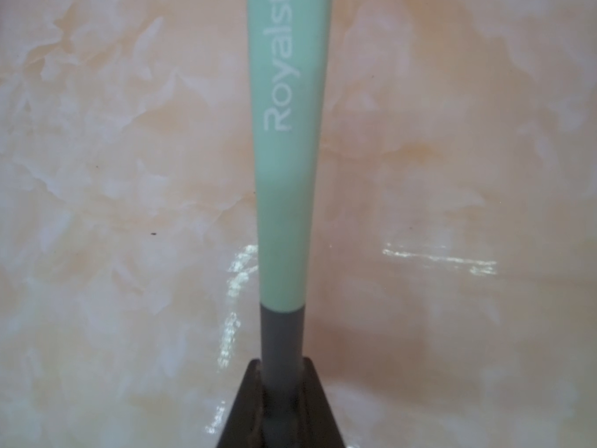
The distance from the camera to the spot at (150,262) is 125 mm.
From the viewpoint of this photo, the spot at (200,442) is 124 mm away.
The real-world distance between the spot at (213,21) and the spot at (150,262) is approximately 99 mm.
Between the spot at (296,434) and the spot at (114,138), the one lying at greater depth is the spot at (114,138).
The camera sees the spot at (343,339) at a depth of 113 mm.
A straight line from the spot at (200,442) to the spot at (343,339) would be 73 mm long.
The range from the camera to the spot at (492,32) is 103 mm.
